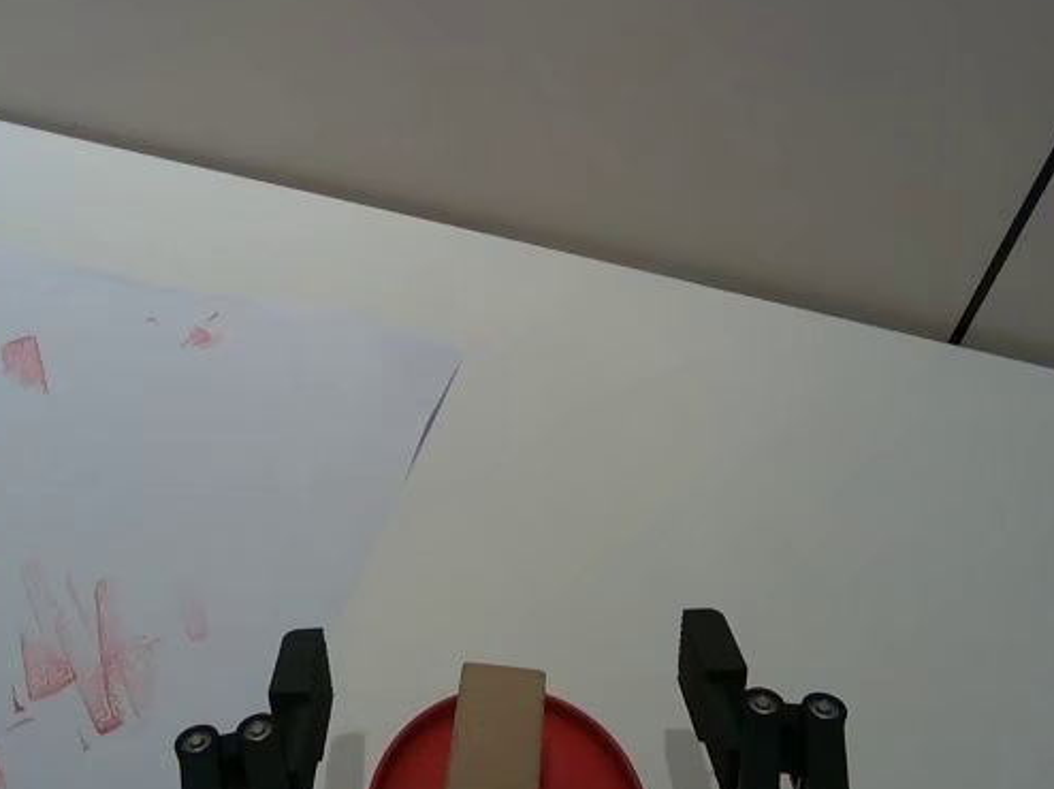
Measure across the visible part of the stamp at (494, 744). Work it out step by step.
Real size ≈ 1.8 cm
Edges: (453, 742), (542, 747)
Size in the image = √((542 - 453)² + (747 - 742)²) = 89 px
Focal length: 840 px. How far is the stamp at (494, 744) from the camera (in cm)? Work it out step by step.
Depth = focal length · real size / size in the image = 840 · 1.8 / 89 = 17.0 cm
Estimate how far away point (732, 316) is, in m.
0.33
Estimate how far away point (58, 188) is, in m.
0.37
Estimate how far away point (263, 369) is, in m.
0.30
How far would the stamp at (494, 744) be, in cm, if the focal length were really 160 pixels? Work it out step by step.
Depth = focal length · real size / size in the image = 160 · 1.8 / 89 = 3.2 cm
